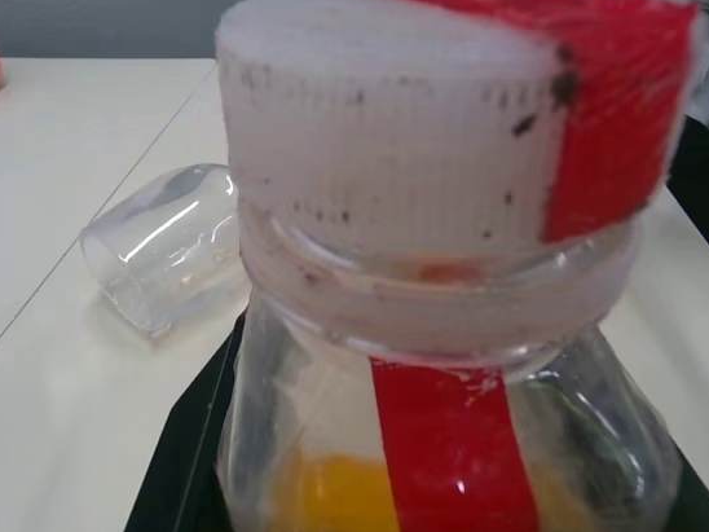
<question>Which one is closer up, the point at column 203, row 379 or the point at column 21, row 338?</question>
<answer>The point at column 203, row 379</answer>
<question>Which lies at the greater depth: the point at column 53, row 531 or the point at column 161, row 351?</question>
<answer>The point at column 161, row 351</answer>
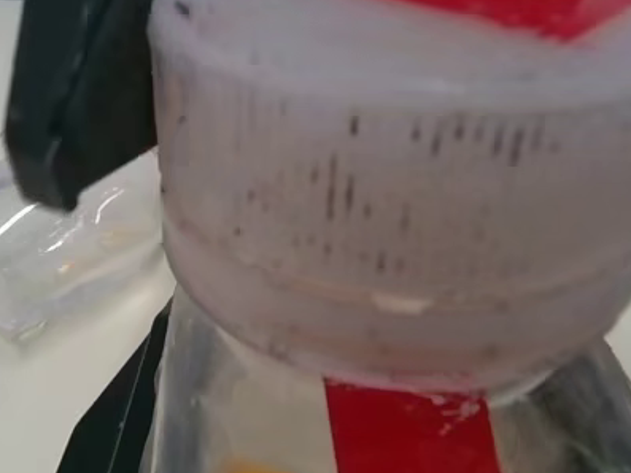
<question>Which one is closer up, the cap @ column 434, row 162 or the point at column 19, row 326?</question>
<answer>The cap @ column 434, row 162</answer>
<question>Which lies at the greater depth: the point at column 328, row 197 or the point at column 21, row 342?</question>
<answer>The point at column 21, row 342</answer>
